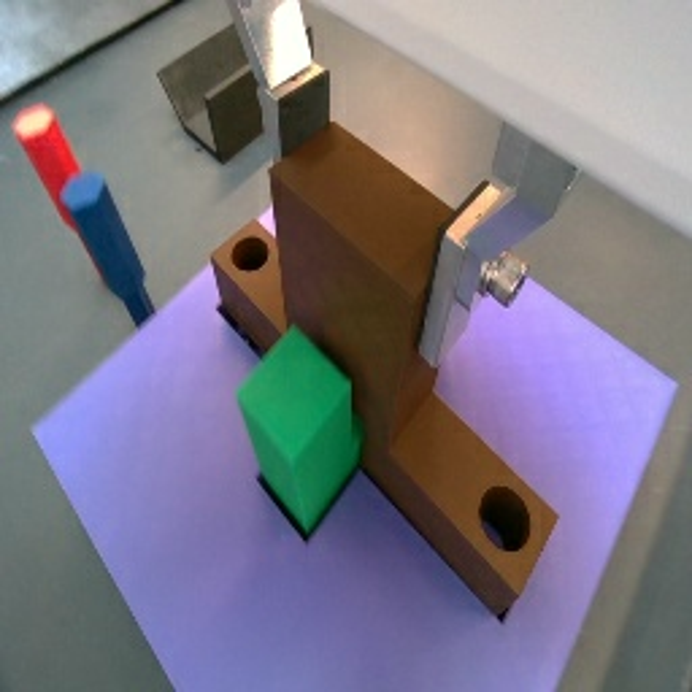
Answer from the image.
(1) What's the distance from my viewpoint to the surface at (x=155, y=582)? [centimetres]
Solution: 17.6 cm
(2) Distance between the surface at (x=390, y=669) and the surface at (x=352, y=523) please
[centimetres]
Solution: 4.5 cm
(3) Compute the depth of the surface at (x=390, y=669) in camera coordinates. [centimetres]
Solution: 16.0 cm
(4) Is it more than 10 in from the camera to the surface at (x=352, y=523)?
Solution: No
